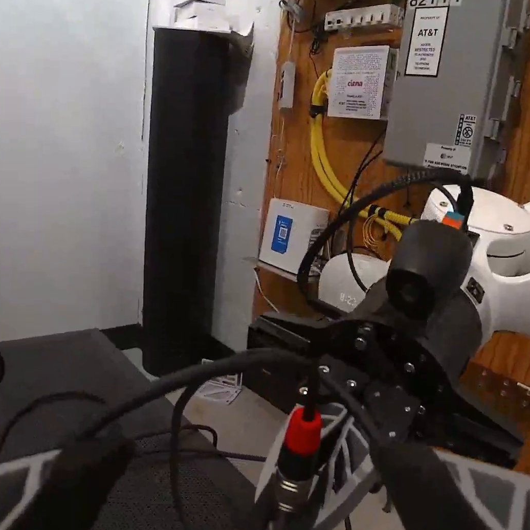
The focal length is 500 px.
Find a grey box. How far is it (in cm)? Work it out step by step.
Pixel: (457, 87)
Edges: (397, 64), (520, 85)
Size in the image = sqrt((520 - 397)**2 + (85 - 64)**2) = 125 px
Actual size ~ 24.8 cm
Distance from the camera = focal length * actual size / size in the image = 500 * 24.8 / 125 = 99.2 cm
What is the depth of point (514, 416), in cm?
106.9
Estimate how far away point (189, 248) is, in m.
1.766
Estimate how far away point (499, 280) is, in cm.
30.3
